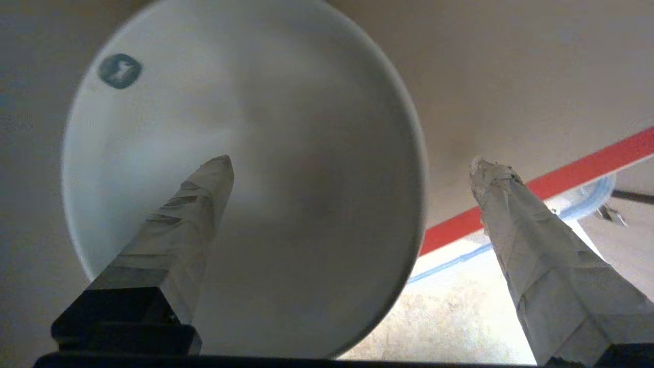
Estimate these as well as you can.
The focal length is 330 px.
Query: Give an estimate of the distance between the surface at (528, 51) and the surface at (71, 41).
Result: I'd say 23.8 cm.
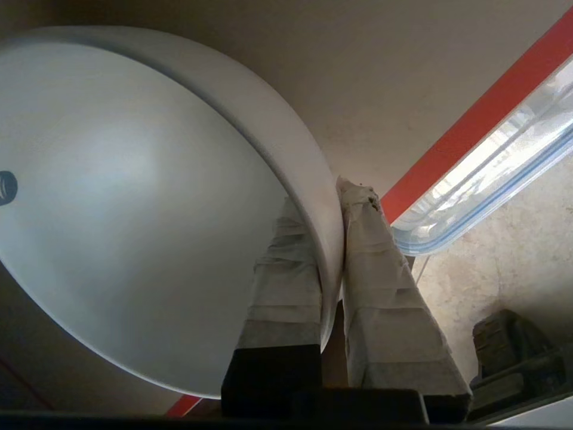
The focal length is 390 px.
Query: Give an estimate of the distance between the surface at (441, 171) and the surface at (194, 205).
Result: I'd say 10.1 cm.
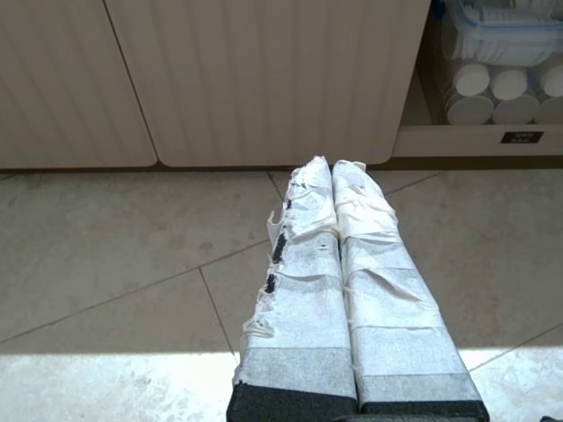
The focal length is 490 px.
Query: Give an estimate of the distance between the surface at (455, 228) and the surface at (281, 159).
Result: I'd say 34.3 cm.
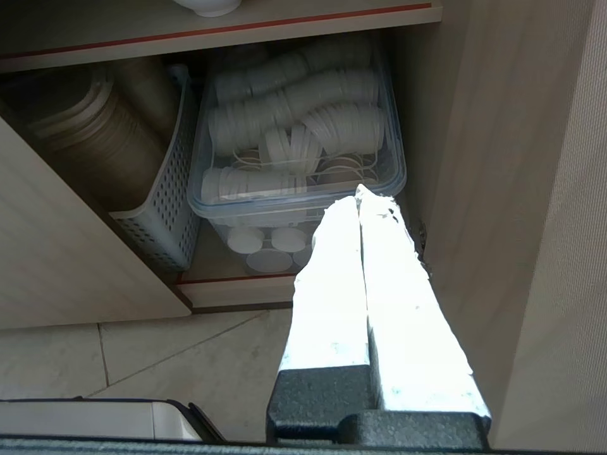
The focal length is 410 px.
Query: Give an estimate of the distance between the surface at (141, 426) and the surface at (478, 273).
Result: I'd say 39.7 cm.
